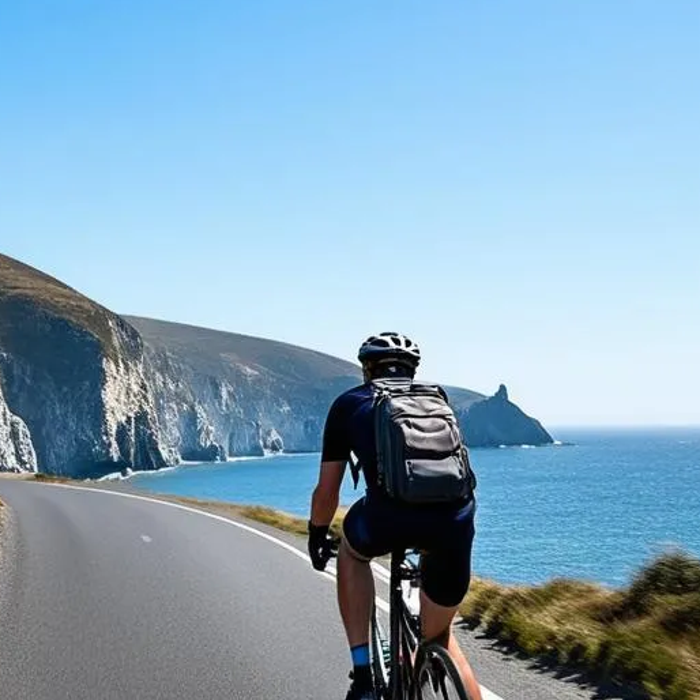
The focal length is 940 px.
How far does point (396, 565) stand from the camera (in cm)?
462

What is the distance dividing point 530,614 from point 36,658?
4459mm

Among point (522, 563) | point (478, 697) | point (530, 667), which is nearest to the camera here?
point (478, 697)

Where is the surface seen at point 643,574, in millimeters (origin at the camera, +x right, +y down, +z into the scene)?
(2937, 2217, 9508)

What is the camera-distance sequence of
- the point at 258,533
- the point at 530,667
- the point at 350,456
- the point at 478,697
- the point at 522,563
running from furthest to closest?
1. the point at 522,563
2. the point at 258,533
3. the point at 530,667
4. the point at 350,456
5. the point at 478,697

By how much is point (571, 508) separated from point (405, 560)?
74286 millimetres

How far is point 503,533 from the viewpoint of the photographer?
193 ft

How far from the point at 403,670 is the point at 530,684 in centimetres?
291

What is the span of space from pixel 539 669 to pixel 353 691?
3.23 m

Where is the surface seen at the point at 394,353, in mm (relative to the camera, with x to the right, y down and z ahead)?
(230, 12, 4777)

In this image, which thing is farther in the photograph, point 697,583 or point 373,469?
point 697,583

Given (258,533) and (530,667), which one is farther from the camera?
(258,533)

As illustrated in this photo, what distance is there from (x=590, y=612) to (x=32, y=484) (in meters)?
39.8

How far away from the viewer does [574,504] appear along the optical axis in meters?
80.1

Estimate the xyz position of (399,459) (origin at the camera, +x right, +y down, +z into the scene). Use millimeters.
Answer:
(222, 469, 4147)

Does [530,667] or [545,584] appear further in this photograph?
[545,584]

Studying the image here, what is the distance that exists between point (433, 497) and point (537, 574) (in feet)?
122

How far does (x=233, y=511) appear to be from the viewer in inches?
1153

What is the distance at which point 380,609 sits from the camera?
10.4 metres

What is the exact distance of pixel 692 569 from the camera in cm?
925

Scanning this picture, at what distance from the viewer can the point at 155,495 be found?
37.7 meters

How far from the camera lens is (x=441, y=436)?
4.24 m

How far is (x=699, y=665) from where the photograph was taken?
6801mm
